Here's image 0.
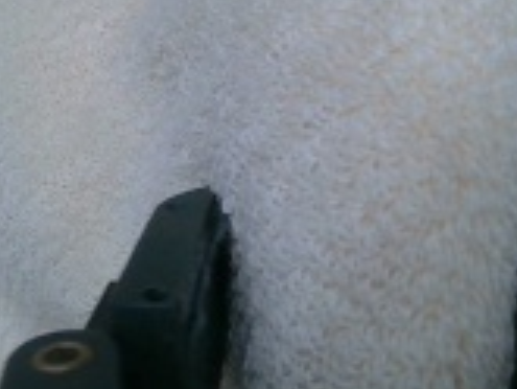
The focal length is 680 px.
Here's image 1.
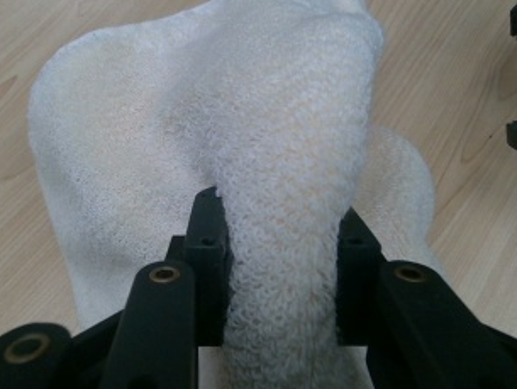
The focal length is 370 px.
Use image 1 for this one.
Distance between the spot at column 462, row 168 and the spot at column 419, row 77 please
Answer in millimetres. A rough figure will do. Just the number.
70
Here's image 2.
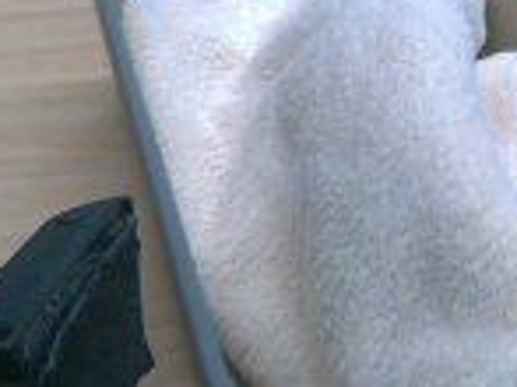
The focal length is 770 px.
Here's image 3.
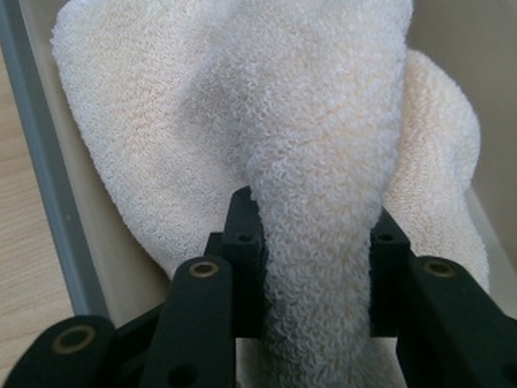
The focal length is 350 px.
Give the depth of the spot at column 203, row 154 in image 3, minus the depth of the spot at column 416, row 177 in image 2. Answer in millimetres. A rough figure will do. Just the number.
-60
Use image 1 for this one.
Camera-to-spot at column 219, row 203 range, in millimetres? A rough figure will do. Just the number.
98
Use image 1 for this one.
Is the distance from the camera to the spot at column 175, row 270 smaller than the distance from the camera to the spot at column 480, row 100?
Yes.
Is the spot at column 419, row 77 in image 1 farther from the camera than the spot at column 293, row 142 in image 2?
Yes.
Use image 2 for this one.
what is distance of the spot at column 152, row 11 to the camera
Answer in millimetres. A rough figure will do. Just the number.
269
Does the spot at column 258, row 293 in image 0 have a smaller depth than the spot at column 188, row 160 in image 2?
Yes.
